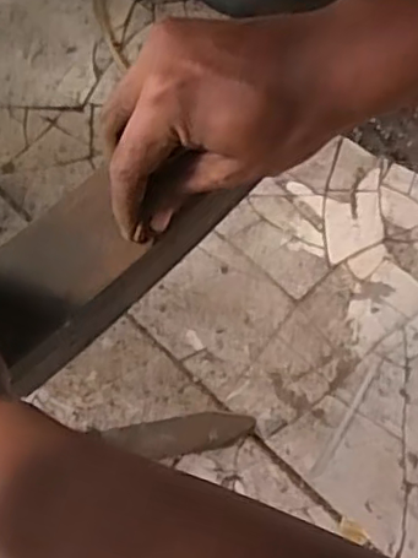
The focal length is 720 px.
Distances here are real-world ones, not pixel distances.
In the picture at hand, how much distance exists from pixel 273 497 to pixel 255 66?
0.36m

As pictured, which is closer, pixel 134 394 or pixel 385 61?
pixel 385 61

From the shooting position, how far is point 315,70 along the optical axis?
0.33 m

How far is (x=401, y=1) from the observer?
1.056ft

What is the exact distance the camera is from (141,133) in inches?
13.36

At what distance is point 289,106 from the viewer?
330mm

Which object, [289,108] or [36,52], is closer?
[289,108]

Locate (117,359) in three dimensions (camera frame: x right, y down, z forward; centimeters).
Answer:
(-8.2, 7.3, 63.6)

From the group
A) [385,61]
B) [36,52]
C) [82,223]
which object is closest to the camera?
[385,61]

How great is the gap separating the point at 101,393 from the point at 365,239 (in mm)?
288

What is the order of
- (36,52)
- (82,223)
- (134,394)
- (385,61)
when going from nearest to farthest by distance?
(385,61) → (82,223) → (134,394) → (36,52)

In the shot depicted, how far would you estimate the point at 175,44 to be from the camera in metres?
0.33

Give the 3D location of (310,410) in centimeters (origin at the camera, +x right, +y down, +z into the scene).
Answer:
(8.6, 11.2, 60.7)

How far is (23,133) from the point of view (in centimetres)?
75.7

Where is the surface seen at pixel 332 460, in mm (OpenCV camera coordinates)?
(100, 148, 580)

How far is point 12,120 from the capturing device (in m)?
0.77

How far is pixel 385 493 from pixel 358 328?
0.486ft

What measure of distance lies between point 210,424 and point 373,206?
28.0 centimetres

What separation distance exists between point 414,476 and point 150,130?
378 mm

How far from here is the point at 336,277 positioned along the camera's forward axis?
671 millimetres

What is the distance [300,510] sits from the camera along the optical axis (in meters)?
0.56

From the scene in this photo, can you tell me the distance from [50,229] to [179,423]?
0.25 metres
